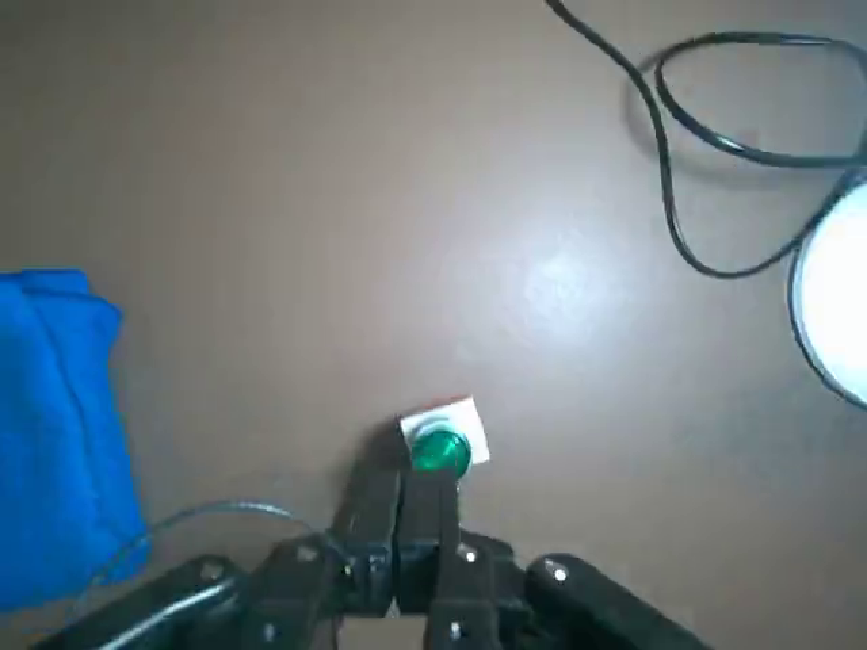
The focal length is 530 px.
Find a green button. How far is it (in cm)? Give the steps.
Pixel: (439, 448)
Opposite edges: (412, 444), (471, 457)
Size in pixels = √((471 - 412)² + (457 - 444)²) = 60 px
Physical size ≈ 2.5 cm
Depth = focal length × physical size / size in pixels = 530 × 2.5 / 60 = 22.1 cm
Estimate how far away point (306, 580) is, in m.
0.090
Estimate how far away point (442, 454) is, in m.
0.216
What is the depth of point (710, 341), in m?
0.290
